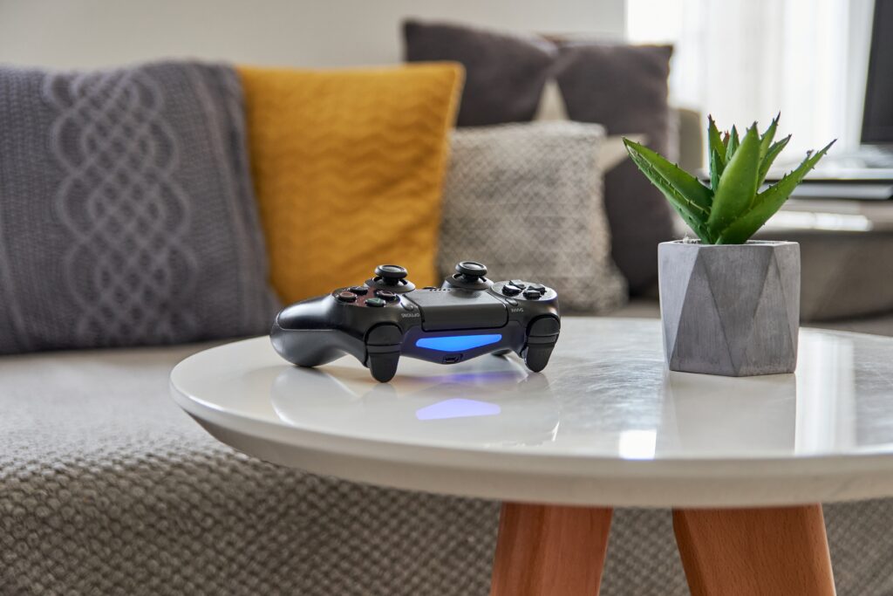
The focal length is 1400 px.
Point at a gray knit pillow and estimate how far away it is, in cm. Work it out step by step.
Pixel: (533, 211)
Opposite edges: (460, 128), (617, 305)
Span in pixels = sqrt((617 - 460)^2 + (305 - 128)^2) = 237 px
True span ≈ 26.9 cm
Distance from the camera = focal length * true span / span in pixels = 1400 * 26.9 / 237 = 158.9 cm
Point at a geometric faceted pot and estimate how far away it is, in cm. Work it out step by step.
Pixel: (731, 306)
Opposite edges: (661, 289), (798, 325)
Span in pixels = sqrt((798 - 661)^2 + (325 - 289)^2) = 142 px
True span ≈ 9.0 cm
Distance from the camera = focal length * true span / span in pixels = 1400 * 9.0 / 142 = 88.7 cm
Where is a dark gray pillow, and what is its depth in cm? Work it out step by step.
Pixel: (586, 99)
Opposite edges: (412, 21), (671, 216)
Span in pixels = sqrt((671 - 412)^2 + (216 - 21)^2) = 324 px
True span ≈ 39.9 cm
Distance from the camera = focal length * true span / span in pixels = 1400 * 39.9 / 324 = 172.4 cm
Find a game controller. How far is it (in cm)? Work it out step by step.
Pixel: (419, 323)
Opposite edges: (269, 333), (556, 314)
Span in pixels = sqrt((556 - 269)^2 + (333 - 314)^2) = 288 px
True span ≈ 18.2 cm
Distance from the camera = focal length * true span / span in pixels = 1400 * 18.2 / 288 = 88.5 cm
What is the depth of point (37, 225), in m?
1.357
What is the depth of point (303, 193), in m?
1.513
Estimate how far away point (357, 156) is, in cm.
151.7
